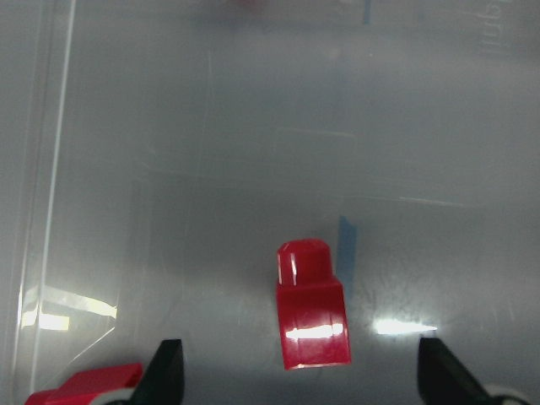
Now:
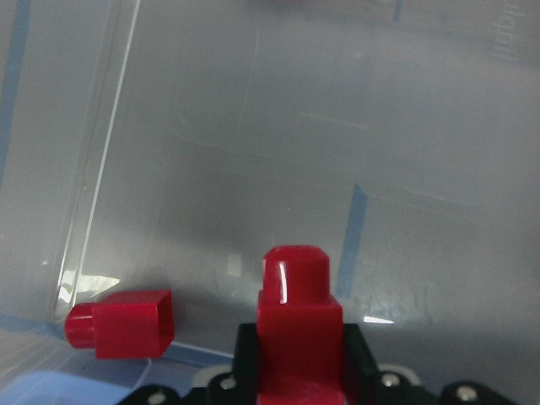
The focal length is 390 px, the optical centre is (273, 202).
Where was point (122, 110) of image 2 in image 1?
[64, 160]
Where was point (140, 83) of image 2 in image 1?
[81, 126]
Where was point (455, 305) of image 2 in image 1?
[471, 340]
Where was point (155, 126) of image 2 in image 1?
[104, 173]
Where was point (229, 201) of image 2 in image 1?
[199, 250]
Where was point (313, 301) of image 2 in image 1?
moved
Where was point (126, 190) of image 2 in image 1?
[79, 251]
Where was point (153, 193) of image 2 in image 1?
[110, 251]
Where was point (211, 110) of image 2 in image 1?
[166, 149]
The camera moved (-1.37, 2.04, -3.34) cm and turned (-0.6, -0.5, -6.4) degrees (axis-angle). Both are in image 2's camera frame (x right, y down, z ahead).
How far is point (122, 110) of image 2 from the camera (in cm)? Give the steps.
Match in image 1: (64, 160)
Lens distortion: small
With the camera's turn undone = (64, 160) rotated by (0.6, 0.5, 6.4) degrees = (74, 133)
Disparity in x = 74 - 122 = -48 px
Pixels from centre = 74 - 273 = -199 px
Depth = (focal length * move right - pixels from centre * move ahead) / disparity = (390 * (-1.37) - (-199) * (-3.34)) / (-48) = (-534.3 - 664.66) / (-48) = -1198.96 / (-48) = 25.0 cm
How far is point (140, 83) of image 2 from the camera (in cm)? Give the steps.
Match in image 1: (81, 126)
Lens distortion: small
With the camera's turn undone = (81, 126) rotated by (0.6, 0.5, 6.4) degrees = (95, 101)
Disparity in x = 95 - 140 = -45 px
Pixels from centre = 95 - 273 = -178 px
Depth = (focal length * move right - pixels from centre * move ahead) / disparity = (390 * (-1.37) - (-178) * (-3.34)) / (-45) = (-534.3 - 594.52) / (-45) = -1128.82 / (-45) = 25.1 cm
